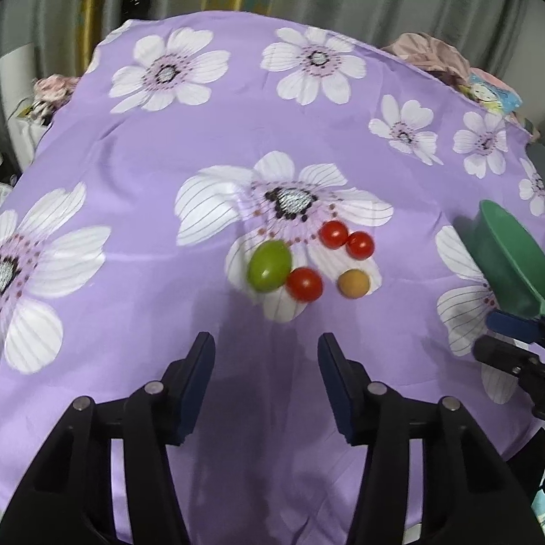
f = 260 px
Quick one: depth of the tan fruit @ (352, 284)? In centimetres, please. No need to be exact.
20 centimetres
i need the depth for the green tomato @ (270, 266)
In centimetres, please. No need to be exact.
19 centimetres
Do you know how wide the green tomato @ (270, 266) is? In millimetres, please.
31 millimetres
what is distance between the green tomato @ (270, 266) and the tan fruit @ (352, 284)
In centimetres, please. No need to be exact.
7 centimetres
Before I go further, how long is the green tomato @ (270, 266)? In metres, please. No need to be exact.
0.04 metres
